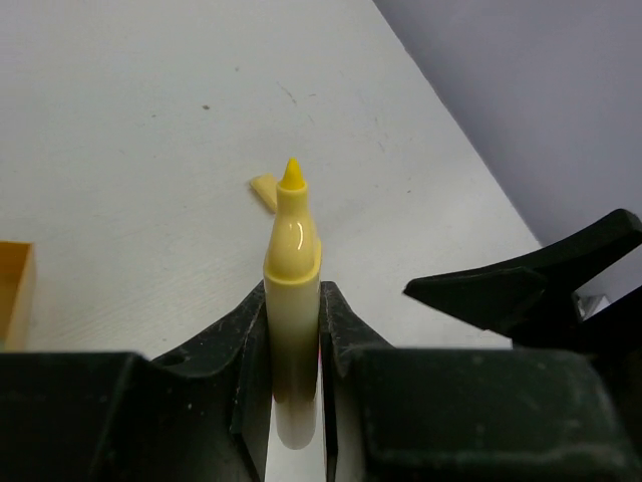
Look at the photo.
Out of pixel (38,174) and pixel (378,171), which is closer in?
Pixel (38,174)

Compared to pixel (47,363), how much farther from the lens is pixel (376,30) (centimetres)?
58cm

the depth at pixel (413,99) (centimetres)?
59cm

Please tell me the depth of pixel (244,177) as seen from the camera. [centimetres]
40cm

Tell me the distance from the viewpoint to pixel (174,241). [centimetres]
34cm

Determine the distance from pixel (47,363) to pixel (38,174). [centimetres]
34cm

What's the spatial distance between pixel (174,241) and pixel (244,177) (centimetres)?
10cm

